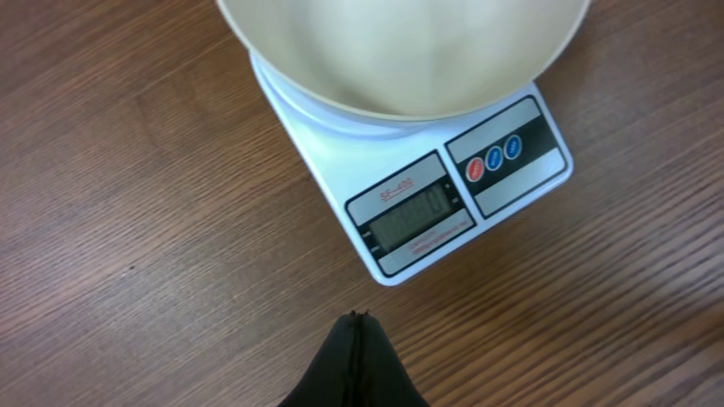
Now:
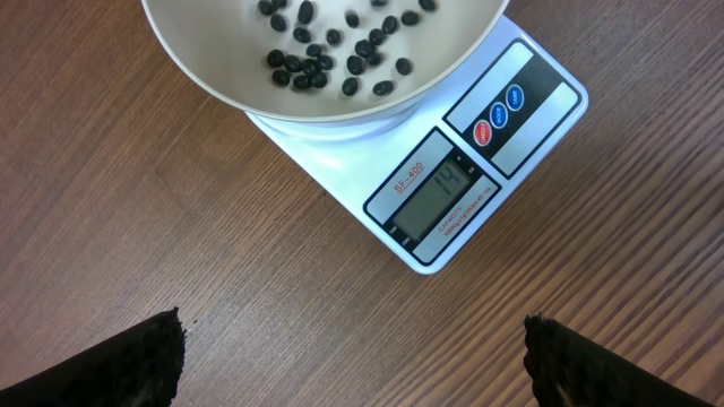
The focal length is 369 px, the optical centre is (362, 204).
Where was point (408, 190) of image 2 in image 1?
[392, 201]
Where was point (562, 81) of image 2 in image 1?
[556, 147]
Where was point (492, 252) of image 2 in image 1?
[448, 281]
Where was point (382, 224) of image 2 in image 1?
[358, 225]
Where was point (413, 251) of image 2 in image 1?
[379, 260]
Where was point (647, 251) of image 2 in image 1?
[578, 318]
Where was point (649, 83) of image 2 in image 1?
[622, 173]
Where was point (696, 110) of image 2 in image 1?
[650, 208]
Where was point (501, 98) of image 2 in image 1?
[501, 144]
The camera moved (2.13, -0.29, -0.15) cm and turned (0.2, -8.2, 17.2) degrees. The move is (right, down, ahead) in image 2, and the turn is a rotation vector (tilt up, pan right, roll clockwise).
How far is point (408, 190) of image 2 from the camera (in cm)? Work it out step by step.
Same point in image 1: (392, 201)
Lens distortion: small
Corrected for the turn = (392, 201) rotated by (-0.2, 8.2, -17.2) degrees = (443, 185)
Disparity in x = 443 - 408 = 35 px
Pixels from centre = 443 - 362 = 81 px
Depth = (focal length * move right - pixels from centre * move ahead) / disparity = (369 * 2.13 - 81 * (-0.15)) / 35 = (785.97 - (-12.15)) / 35 = 798.12 / 35 = 22.8 cm
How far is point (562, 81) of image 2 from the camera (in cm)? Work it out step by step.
Same point in image 1: (556, 147)
Lens distortion: small
Corrected for the turn = (556, 147) rotated by (-0.2, 8.2, -17.2) degrees = (600, 75)
Disparity in x = 600 - 562 = 38 px
Pixels from centre = 600 - 362 = 238 px
Depth = (focal length * move right - pixels from centre * move ahead) / disparity = (369 * 2.13 - 238 * (-0.15)) / 38 = (785.97 - (-35.7)) / 38 = 821.67 / 38 = 21.6 cm
